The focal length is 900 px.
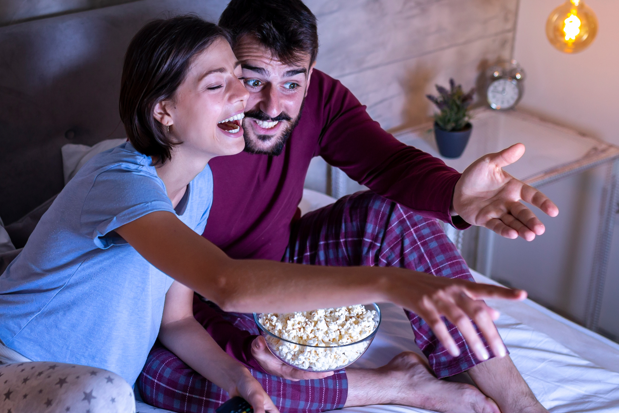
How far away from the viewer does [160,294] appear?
1497 mm

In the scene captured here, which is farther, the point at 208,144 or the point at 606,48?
the point at 606,48

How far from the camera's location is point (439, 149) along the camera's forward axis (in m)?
2.68

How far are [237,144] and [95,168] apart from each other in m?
0.23

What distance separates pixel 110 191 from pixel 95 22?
2.67ft

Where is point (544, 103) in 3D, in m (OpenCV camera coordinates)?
(0.76, -0.34, 3.05)

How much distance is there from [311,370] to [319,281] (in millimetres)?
337

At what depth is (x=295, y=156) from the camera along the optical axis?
1880 millimetres

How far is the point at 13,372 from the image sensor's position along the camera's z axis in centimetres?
128

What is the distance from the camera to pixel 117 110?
6.86ft

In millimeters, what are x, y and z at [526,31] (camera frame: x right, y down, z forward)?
(707, -576, 3044)

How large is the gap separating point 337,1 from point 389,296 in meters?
1.60

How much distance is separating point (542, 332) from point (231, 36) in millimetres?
865

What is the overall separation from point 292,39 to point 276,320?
0.58 metres

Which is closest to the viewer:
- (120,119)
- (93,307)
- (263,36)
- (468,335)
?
(468,335)

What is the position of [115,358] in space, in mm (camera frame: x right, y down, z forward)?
(-319, 251, 1455)

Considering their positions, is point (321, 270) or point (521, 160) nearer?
point (321, 270)

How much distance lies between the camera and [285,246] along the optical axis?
1.91 metres

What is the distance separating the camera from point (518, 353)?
177 centimetres

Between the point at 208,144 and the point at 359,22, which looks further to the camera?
the point at 359,22

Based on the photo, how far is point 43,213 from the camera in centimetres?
176

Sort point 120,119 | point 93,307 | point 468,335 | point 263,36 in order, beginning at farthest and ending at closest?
point 120,119
point 263,36
point 93,307
point 468,335

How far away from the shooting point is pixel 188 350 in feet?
5.22
